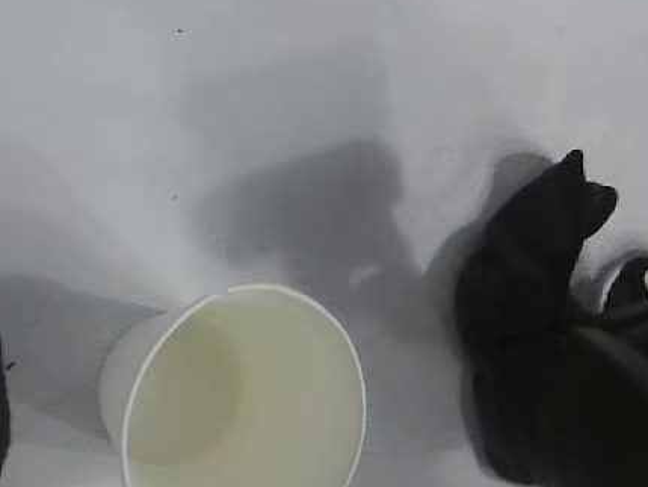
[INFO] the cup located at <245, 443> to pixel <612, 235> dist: 8.0 in
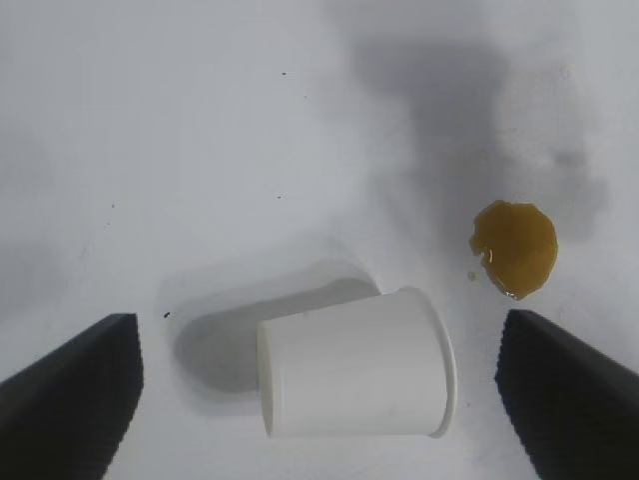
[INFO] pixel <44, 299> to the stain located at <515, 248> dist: 9.8 in
